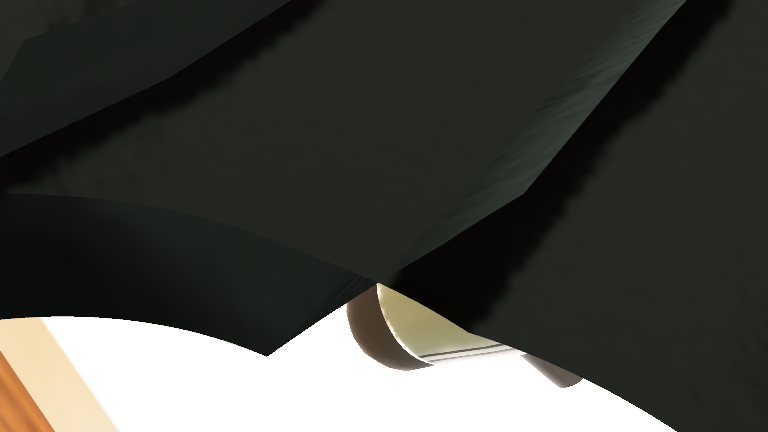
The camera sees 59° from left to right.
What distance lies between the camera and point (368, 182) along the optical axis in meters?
0.022

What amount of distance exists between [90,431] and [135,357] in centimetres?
2.7

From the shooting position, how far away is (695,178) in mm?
24

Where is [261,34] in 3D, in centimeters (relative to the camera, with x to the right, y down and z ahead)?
(-0.4, -0.7, 2.5)

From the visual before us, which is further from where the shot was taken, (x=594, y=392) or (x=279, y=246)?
(x=594, y=392)

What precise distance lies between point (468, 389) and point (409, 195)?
0.262m

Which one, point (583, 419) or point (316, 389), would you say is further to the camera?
point (583, 419)

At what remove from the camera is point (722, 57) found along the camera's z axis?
0.028 metres

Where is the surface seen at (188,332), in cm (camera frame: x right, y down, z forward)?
(-6.5, 3.9, 22.6)

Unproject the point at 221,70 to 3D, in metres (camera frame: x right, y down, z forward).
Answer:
(-0.006, -0.005, 0.023)

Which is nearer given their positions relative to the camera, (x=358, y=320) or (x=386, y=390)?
(x=358, y=320)

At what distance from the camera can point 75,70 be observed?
0.063ft

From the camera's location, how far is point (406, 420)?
0.249m

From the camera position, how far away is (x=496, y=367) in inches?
11.29

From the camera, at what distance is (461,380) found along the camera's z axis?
0.273m

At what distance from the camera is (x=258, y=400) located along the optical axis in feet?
0.738

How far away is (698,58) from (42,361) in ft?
0.758

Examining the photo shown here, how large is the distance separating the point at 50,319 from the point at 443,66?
0.691 ft

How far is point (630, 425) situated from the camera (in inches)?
12.12

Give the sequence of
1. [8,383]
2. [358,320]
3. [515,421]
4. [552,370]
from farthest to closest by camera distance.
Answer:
[8,383], [515,421], [552,370], [358,320]

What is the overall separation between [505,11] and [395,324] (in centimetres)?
8.9

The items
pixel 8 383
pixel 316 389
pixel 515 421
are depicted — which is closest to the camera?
pixel 316 389
